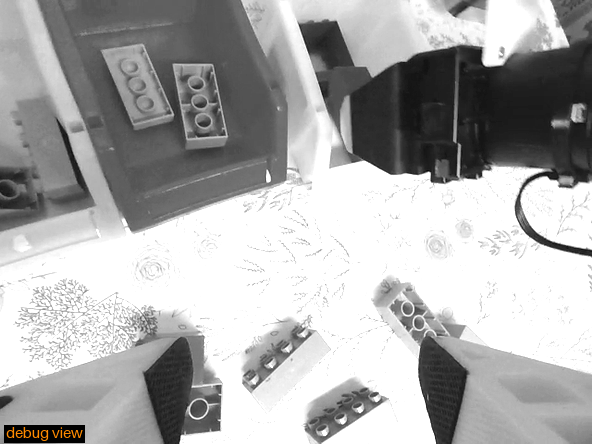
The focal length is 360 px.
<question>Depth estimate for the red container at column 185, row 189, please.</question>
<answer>24.3 cm</answer>
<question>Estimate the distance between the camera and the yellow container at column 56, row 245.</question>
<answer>21.9 cm</answer>
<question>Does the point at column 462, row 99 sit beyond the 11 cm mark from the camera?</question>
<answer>yes</answer>
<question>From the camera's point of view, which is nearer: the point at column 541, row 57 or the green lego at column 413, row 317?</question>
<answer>the point at column 541, row 57</answer>
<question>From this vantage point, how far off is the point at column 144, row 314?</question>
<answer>25.7 cm</answer>
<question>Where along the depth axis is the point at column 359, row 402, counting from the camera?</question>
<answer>27.3 cm</answer>
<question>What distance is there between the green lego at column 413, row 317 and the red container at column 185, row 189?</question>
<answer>20.9 cm</answer>
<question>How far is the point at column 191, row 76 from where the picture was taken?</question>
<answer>28.4 cm</answer>
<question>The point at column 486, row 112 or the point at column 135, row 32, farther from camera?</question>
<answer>the point at column 135, row 32</answer>
